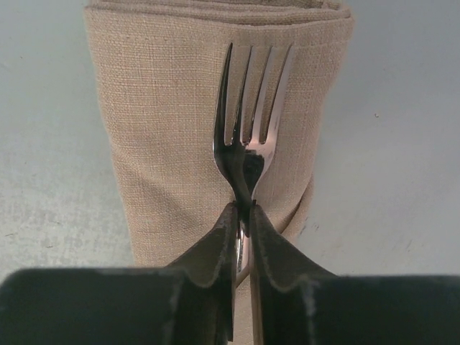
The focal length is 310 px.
State whether the cloth located at <158, 39> appears left or right of the gripper.

left

Robot self-check: advance 9 cm in gripper direction; still short of the cloth located at <158, 39>? Return a boolean.

false

how far is the hand from the fork located at <243, 156> at the finger tips

2.5 cm

